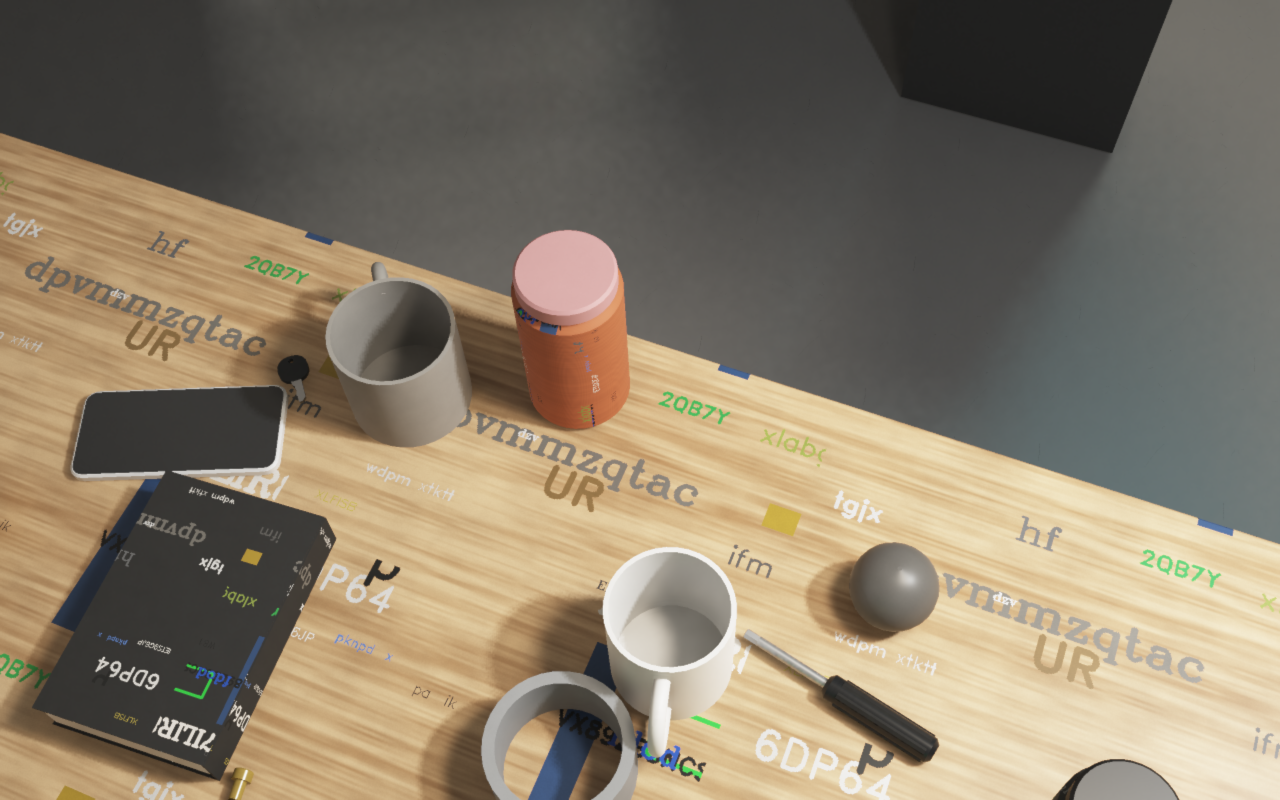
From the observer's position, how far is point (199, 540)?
0.905 metres

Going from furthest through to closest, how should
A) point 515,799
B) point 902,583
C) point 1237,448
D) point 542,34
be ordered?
point 542,34 > point 1237,448 > point 902,583 > point 515,799

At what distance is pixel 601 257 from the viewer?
875mm

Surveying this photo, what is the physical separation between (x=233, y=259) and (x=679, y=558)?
457mm

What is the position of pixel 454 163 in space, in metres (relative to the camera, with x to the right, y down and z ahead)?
(-0.292, -0.372, 2.164)

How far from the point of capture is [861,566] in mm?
868

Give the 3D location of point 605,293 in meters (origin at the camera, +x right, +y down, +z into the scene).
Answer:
(-0.022, -0.067, 0.861)

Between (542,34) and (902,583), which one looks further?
(542,34)

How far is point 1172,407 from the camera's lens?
6.227 ft

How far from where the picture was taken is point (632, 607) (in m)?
0.882

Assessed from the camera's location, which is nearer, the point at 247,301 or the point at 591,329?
the point at 591,329

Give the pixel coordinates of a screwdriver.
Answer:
(861,706)

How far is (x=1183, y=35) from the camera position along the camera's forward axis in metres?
2.258

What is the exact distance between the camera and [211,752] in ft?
2.732

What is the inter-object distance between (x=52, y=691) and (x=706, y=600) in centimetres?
41.1

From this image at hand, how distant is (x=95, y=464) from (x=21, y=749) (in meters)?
0.200

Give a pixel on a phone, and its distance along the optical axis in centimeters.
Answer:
(180, 433), 97.6 centimeters

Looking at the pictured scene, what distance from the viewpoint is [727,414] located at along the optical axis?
98.0cm

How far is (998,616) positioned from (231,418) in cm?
54.7
